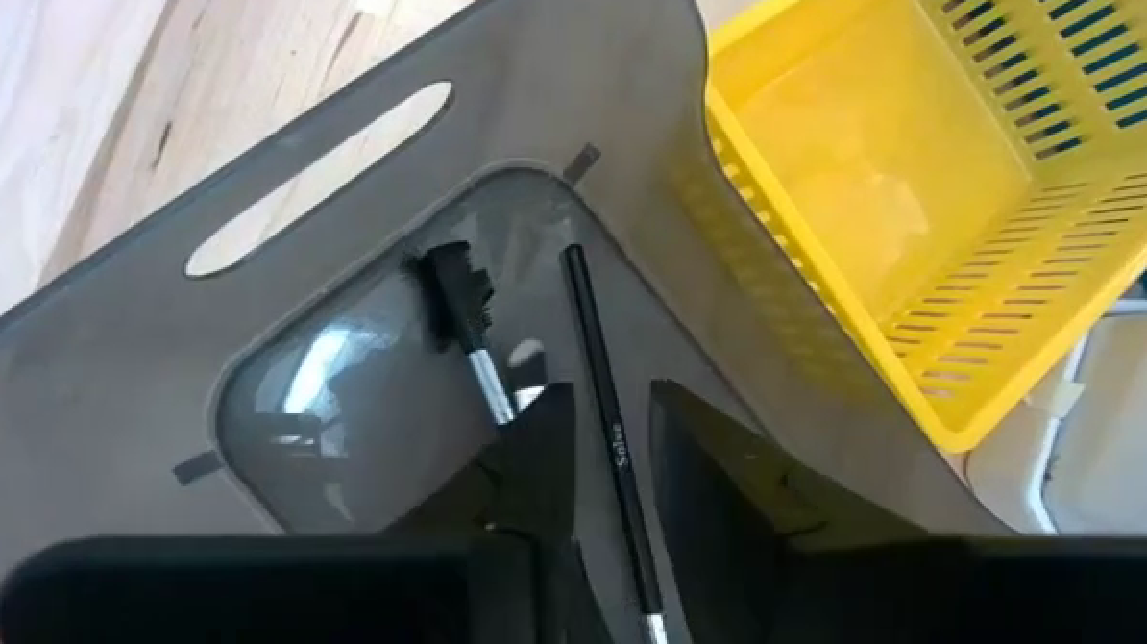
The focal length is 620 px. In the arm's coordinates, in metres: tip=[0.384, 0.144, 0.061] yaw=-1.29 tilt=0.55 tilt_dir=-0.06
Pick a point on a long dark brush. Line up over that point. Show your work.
Long dark brush: pixel (583, 318)
Spot straight below the gripper: (550, 411)
Offset right in the picture ≈ 0.010 m
Offset up in the picture ≈ 0.027 m
Picture right, in the arm's axes = (cos(yaw), sin(yaw)) = (cos(-1.29), sin(-1.29)) = (0.277, -0.961)
Picture up, in the arm's axes = (-sin(yaw), cos(yaw)) = (0.961, 0.277)
Move = offset right × picture right + offset up × picture up = 0.010 × (0.277, -0.961) + 0.027 × (0.961, 0.277) = (0.029, -0.002) m
Goal = tip + move = (0.384, 0.144) + (0.029, -0.002) = (0.413, 0.142) m
Distance to move = √(0.029² + (-0.002)²) = 0.029 m
Lined up before moving (within 0.02 m)? 0.029 ≥ 0.02, so no
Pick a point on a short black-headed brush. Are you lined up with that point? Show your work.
Short black-headed brush: pixel (460, 298)
Spot straight below the gripper: (550, 411)
Offset right in the picture ≈ -0.027 m
Offset up in the picture ≈ 0.031 m
Picture right, in the arm's axes = (cos(yaw), sin(yaw)) = (cos(-1.29), sin(-1.29)) = (0.277, -0.961)
Picture up, in the arm's axes = (-sin(yaw), cos(yaw)) = (0.961, 0.277)
Move = offset right × picture right + offset up × picture up = -0.027 × (0.277, -0.961) + 0.031 × (0.961, 0.277) = (0.022, 0.035) m
Goal = tip + move = (0.384, 0.144) + (0.022, 0.035) = (0.406, 0.179) m
Distance to move = √(0.022² + 0.035²) = 0.041 m
Lined up (within 0.02 m)? 0.041 ≥ 0.02, so no
